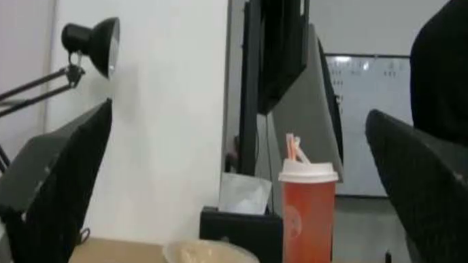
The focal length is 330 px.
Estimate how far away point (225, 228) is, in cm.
78.9
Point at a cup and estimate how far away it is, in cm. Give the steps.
Position in the image: (309, 182)
Edges: (285, 245), (331, 249)
Apparent size = sqrt((331 - 285)^2 + (249 - 245)^2) = 46 px
True size ≈ 6.7 cm
Depth = focal length * true size / apparent size = 330 * 6.7 / 46 = 48.1 cm
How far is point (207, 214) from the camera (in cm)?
79.2
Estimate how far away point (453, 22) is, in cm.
128.0
